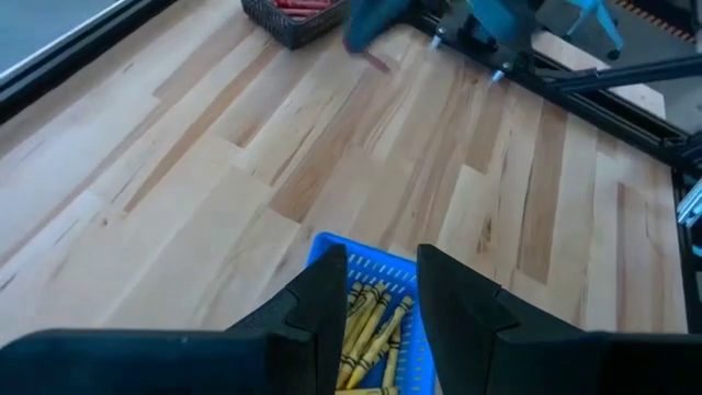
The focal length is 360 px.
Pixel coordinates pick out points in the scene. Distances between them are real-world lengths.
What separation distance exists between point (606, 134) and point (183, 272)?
61.5cm

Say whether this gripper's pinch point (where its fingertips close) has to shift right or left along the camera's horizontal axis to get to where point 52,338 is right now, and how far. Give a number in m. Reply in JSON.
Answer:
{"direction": "left", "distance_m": 0.040}

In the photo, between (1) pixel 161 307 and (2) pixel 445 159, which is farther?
(2) pixel 445 159

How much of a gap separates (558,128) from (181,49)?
52.0cm

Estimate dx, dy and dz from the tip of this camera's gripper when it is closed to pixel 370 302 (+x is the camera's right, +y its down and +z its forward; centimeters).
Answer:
(0.5, 7.0, 20.3)

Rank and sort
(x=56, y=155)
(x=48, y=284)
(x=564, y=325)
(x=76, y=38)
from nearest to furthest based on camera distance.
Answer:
1. (x=564, y=325)
2. (x=48, y=284)
3. (x=56, y=155)
4. (x=76, y=38)

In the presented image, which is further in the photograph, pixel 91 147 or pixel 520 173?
pixel 520 173

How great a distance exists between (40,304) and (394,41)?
1.630ft

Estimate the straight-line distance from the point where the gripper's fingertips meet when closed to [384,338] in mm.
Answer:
214

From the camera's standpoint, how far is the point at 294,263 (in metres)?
0.328

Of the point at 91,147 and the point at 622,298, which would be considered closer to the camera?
the point at 91,147

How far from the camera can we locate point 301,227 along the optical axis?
1.133ft

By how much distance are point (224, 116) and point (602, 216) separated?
486 millimetres

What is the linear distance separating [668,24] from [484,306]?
4.101 metres

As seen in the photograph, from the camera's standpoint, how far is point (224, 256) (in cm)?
31.4

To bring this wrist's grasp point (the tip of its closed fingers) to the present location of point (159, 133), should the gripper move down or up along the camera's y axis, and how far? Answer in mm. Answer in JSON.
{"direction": "up", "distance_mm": 86}

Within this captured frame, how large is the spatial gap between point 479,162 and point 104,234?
406 millimetres

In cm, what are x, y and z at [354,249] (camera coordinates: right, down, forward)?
(0.1, 4.0, 29.2)

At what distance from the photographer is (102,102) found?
1.148 ft

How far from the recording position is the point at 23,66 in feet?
1.082

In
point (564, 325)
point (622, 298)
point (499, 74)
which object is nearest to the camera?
point (564, 325)

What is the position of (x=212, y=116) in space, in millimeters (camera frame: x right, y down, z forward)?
(-150, -89, 376)

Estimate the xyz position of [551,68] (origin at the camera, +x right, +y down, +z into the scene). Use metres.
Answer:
(0.316, -0.210, 0.562)

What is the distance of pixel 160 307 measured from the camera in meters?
0.282

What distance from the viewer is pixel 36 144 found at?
12.40 inches

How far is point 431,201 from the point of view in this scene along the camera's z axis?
1.316 ft

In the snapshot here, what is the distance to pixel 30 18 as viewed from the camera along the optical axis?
1.384 m
